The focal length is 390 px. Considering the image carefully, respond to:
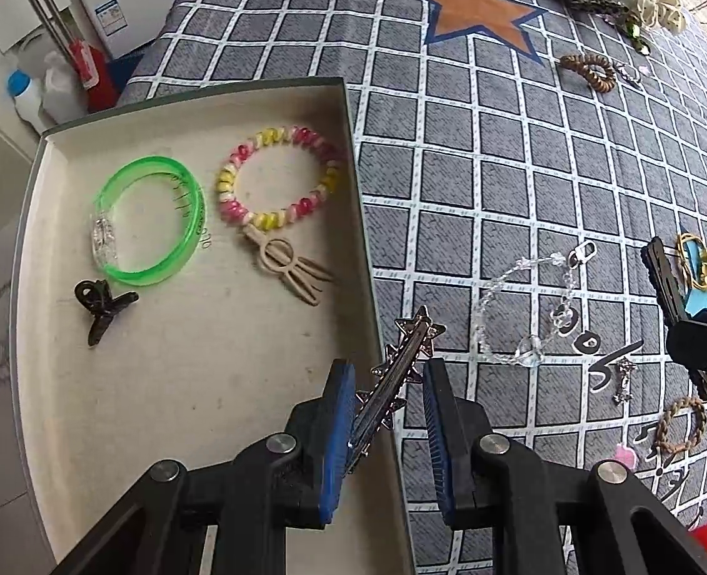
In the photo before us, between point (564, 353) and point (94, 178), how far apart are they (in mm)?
329

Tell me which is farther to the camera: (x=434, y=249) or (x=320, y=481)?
(x=434, y=249)

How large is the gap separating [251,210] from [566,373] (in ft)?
0.697

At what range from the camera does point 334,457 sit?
0.269 feet

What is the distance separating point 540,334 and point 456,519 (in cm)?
17.4

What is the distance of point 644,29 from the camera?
0.310 metres

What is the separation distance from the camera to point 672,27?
0.831ft

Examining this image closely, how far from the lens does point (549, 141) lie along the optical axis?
0.804ft

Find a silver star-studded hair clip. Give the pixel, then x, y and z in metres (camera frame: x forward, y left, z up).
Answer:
(394, 383), at (0.128, -0.014, -0.033)

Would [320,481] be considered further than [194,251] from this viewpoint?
No

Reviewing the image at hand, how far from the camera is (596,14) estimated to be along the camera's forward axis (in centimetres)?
30.0

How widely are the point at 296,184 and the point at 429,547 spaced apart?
0.738 feet

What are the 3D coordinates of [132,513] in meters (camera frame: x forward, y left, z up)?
(0.058, 0.045, -0.045)

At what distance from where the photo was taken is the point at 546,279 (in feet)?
0.725

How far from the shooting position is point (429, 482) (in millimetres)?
190

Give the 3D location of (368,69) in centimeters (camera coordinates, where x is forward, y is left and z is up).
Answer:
(24.7, -0.8, 15.6)

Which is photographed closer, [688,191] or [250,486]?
[250,486]

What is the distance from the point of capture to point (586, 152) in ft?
0.808
